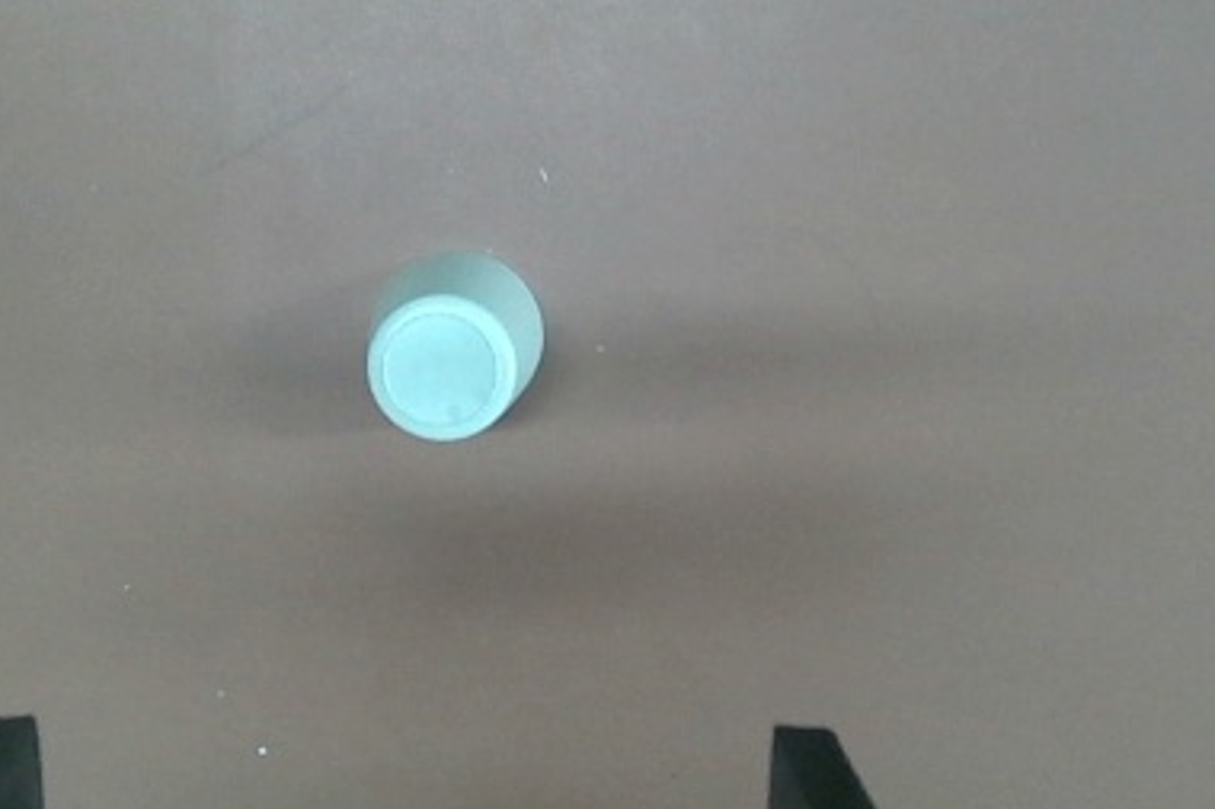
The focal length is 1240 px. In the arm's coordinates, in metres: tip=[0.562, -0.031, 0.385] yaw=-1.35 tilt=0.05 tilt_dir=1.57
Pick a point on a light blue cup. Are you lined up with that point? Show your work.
Light blue cup: pixel (452, 356)
Where the gripper would land: (500, 378)
Error right in the picture ≈ -0.017 m
Error up in the picture ≈ 0.009 m
Picture right, in the arm's axes = (cos(yaw), sin(yaw)) = (cos(-1.35), sin(-1.35)) = (0.219, -0.976)
Picture up, in the arm's axes = (-sin(yaw), cos(yaw)) = (0.976, 0.219)
Move = error right × picture right + error up × picture up = -0.017 × (0.219, -0.976) + 0.009 × (0.976, 0.219) = (0.005, 0.019) m
Target = tip + move = (0.562, -0.031) + (0.005, 0.019) = (0.567, -0.012) m
Length of the move = √(0.005² + 0.019²) = 0.01965 m
Lined up (within 0.02 m)? 0.01965 < 0.02, so yes
